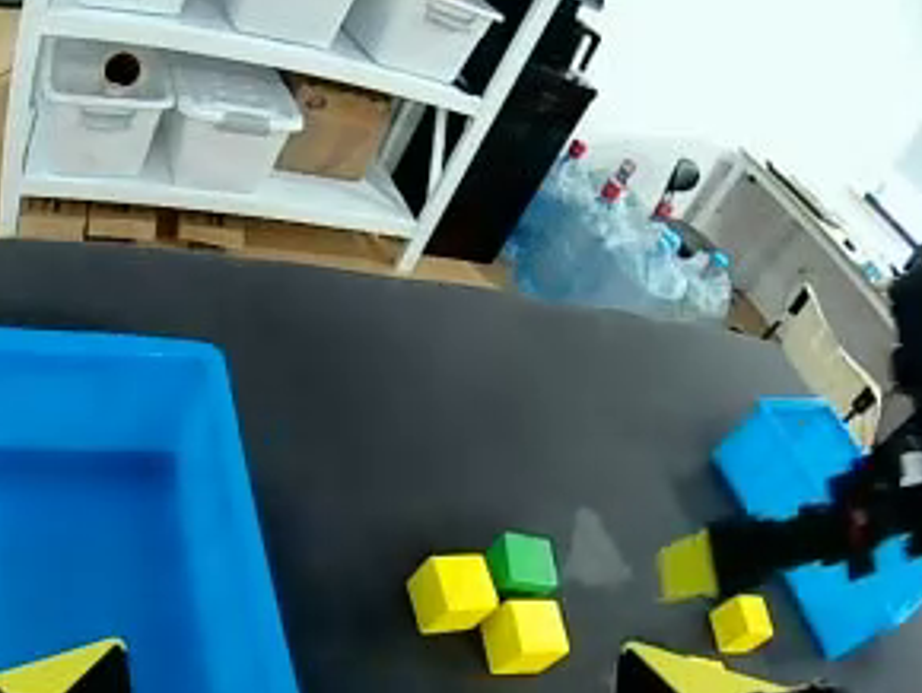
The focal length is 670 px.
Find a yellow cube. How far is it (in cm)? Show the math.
Pixel: (449, 586)
Edge pixels: (411, 602), (491, 582)
Size in the image = √((491 - 411)² + (602 - 582)²) = 82 px
Real size ≈ 4.1 cm
Depth = focal length · real size / size in the image = 670 · 4.1 / 82 = 33.5 cm
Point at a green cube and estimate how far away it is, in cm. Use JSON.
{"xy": [519, 561], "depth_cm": 34.2}
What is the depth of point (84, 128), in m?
1.26
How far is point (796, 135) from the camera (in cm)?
245.7
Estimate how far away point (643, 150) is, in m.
2.38
